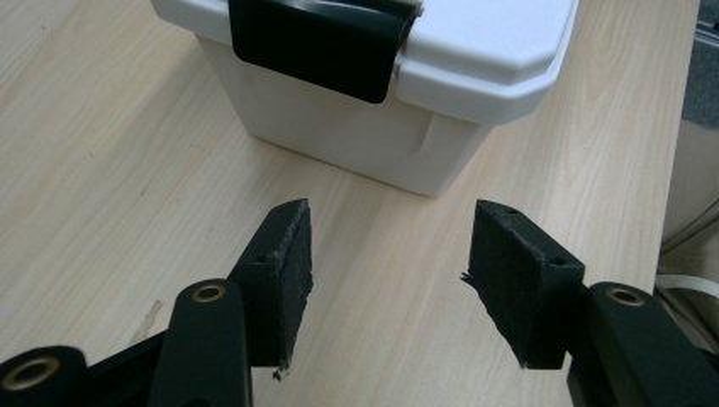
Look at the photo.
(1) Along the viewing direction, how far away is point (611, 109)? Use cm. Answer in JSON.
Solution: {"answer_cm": 29.5}
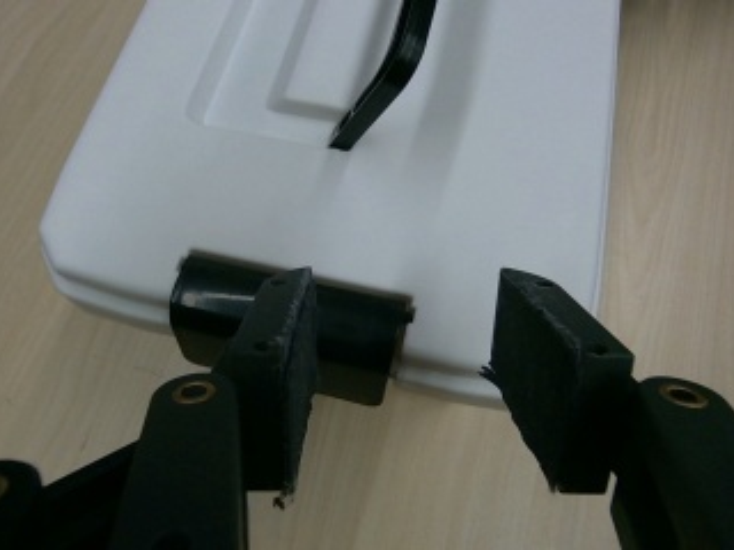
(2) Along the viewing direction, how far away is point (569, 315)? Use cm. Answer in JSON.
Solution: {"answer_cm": 8.3}
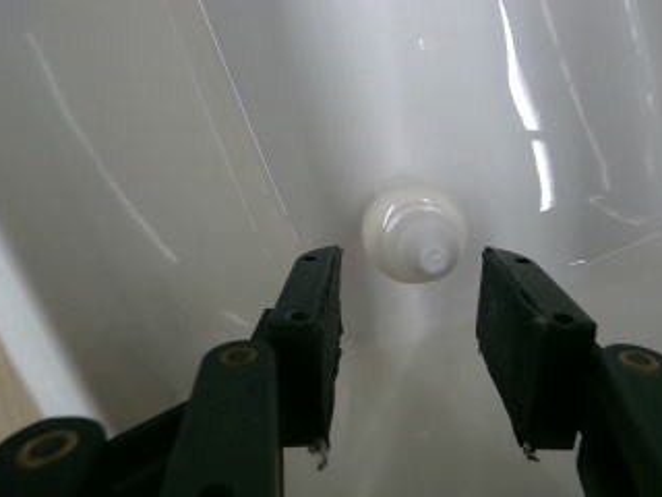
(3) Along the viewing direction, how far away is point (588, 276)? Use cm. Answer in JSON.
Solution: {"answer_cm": 18.3}
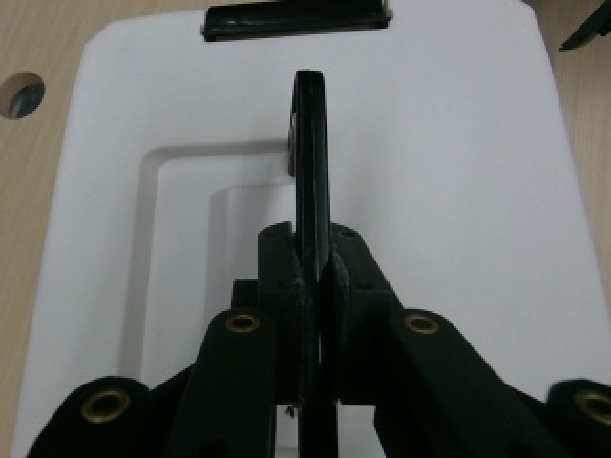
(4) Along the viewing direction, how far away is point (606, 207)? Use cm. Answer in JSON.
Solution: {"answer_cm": 30.8}
